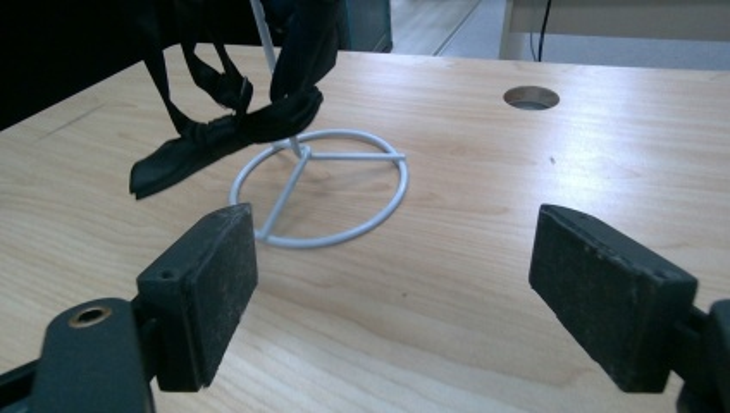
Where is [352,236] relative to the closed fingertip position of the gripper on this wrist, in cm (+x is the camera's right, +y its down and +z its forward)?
(-1.6, 1.1, 13.0)

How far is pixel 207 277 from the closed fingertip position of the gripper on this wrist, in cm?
5.7

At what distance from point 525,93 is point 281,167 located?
24.2cm

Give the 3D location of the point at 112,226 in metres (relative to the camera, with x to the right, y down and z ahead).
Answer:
(-0.190, 0.014, 0.281)

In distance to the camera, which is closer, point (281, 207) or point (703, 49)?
point (281, 207)

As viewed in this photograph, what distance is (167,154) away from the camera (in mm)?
181

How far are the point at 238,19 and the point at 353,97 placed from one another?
3.800 ft

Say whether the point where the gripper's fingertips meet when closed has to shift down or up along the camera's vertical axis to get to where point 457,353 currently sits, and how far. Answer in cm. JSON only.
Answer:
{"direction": "down", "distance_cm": 6.3}

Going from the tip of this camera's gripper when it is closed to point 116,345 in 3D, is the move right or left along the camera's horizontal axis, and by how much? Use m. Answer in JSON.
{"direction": "left", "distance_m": 0.046}

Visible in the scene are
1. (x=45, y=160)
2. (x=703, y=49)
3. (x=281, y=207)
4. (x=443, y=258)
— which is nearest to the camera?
(x=443, y=258)

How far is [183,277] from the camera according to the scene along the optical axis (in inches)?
2.56

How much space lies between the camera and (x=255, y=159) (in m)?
0.317

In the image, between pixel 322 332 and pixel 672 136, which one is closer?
pixel 322 332

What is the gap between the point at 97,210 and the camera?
298 millimetres

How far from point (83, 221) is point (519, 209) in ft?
1.067

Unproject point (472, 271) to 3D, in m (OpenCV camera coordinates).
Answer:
(0.063, 0.037, 0.215)

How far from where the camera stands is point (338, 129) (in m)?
0.334

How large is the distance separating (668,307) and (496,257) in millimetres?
159

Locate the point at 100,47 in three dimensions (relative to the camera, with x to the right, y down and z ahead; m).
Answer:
(-0.744, -0.454, 1.050)

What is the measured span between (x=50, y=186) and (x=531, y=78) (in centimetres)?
46.8

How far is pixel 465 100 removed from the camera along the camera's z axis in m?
0.361

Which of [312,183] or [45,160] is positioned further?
[45,160]

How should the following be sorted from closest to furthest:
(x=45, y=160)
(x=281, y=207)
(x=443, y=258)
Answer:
(x=443, y=258) < (x=281, y=207) < (x=45, y=160)

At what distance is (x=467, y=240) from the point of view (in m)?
0.233

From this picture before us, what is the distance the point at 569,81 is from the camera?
1.203 feet

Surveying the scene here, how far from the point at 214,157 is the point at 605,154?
27.2 cm

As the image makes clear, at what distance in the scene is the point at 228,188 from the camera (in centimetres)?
29.9
